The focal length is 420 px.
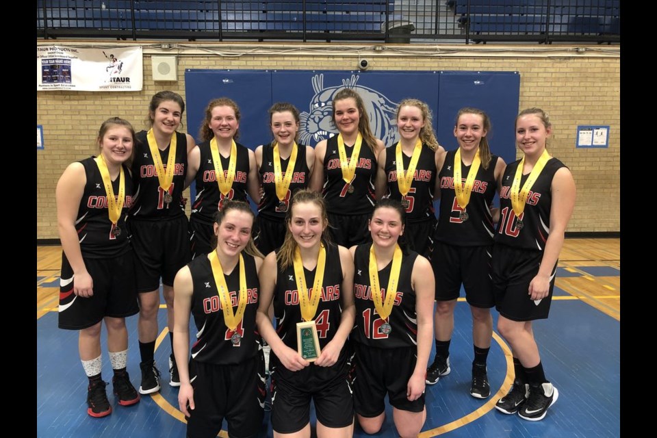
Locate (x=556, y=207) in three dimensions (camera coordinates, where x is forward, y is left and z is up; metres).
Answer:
(2.56, -1.41, 0.07)

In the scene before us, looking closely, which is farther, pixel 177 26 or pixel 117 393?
pixel 177 26

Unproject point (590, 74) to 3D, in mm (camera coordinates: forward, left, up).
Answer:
(7688, -4849, 2681)

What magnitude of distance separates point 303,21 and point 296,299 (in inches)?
280

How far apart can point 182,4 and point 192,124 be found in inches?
140

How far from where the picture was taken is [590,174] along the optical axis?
7.96 meters

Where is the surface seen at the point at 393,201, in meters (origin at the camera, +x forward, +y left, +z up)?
(2.53, -0.40, 0.11)

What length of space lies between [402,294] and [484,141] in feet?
4.35

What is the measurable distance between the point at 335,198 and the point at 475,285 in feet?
3.99

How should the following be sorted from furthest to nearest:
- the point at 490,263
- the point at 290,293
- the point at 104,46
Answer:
the point at 104,46 > the point at 490,263 > the point at 290,293

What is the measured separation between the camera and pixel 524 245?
266 centimetres

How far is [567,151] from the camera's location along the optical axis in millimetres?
7898

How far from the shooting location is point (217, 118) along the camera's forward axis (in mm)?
3074

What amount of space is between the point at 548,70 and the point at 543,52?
13.7 inches

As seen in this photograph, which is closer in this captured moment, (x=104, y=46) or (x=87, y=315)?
(x=87, y=315)

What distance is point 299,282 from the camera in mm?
2445

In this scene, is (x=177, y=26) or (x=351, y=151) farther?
(x=177, y=26)

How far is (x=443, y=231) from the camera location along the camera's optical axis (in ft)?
9.99

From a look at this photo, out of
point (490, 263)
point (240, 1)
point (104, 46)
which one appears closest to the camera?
point (490, 263)

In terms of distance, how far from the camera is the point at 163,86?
736cm

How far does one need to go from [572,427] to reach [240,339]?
2.22 meters

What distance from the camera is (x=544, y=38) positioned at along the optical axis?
26.5 feet

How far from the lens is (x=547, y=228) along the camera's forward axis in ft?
8.61
